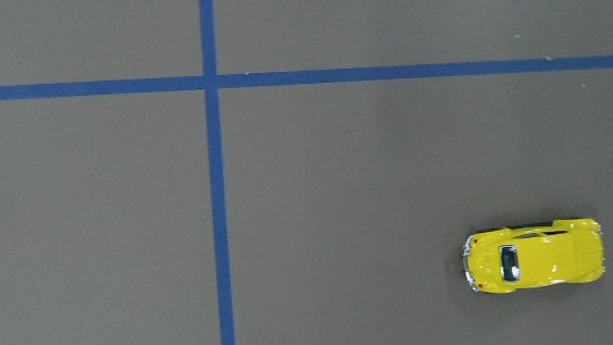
Query: I'd like to know the width of the car at (511, 258).
A: 9.2 cm
B: 2.4 cm
C: 4.7 cm
D: 1.2 cm
Result: C: 4.7 cm
Query: Please tell me how long the car at (511, 258) is.
A: 5.0 cm
B: 10.6 cm
Result: B: 10.6 cm
Query: Work out how far the car at (511, 258) is from the camera's viewpoint.
A: 154.6 cm
B: 35.4 cm
C: 74.0 cm
Result: B: 35.4 cm
